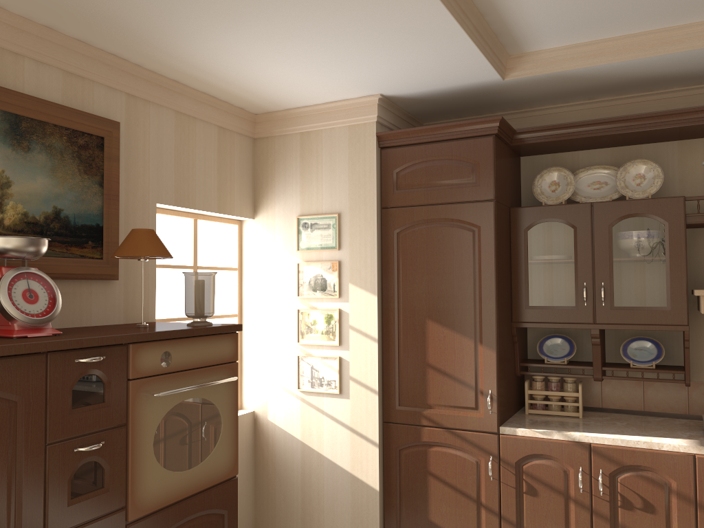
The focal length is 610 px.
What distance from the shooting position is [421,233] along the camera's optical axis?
310cm

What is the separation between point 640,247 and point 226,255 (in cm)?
224

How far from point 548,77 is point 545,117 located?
1.69 ft

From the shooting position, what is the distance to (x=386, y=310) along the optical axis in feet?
10.4

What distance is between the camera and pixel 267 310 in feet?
11.4

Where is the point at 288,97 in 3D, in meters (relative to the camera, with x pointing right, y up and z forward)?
(-0.33, 0.87, 3.19)

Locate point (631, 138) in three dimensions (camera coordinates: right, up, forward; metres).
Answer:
(1.40, 0.63, 3.06)

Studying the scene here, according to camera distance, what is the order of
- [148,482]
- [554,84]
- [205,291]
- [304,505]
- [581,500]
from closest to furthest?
[148,482] < [205,291] < [581,500] < [554,84] < [304,505]

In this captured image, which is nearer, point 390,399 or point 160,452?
point 160,452

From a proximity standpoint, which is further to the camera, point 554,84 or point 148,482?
point 554,84

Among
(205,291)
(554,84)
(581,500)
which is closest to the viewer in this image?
(205,291)

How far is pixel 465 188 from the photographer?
300 cm

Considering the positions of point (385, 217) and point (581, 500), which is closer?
point (581, 500)

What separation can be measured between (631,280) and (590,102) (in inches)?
39.9

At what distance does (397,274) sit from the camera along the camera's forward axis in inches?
124

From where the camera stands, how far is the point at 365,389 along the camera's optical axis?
318 centimetres

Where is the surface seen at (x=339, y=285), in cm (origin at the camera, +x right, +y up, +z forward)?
(-6, -12, 327)

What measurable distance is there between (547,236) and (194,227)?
1837 millimetres

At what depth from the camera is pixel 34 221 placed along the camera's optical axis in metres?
2.28

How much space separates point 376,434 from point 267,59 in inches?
74.9

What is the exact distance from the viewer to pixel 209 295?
8.24 ft

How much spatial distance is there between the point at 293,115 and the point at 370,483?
2.02 meters

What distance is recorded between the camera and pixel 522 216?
10.4 feet
